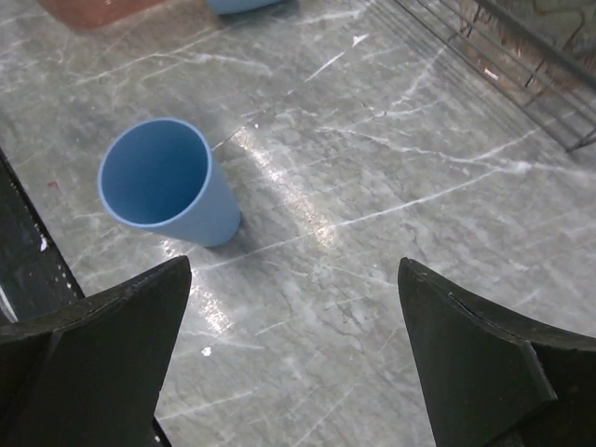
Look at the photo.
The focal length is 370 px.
the point at (78, 381) depth: 8 centimeters
camera depth of the point at (251, 292): 36 centimeters
measured depth of the point at (533, 189): 36 centimeters
distant one of the point at (183, 170), the point at (143, 94): the point at (143, 94)
the point at (254, 34) range from camera: 45 centimeters
the point at (15, 311) depth from viewpoint: 38 centimeters
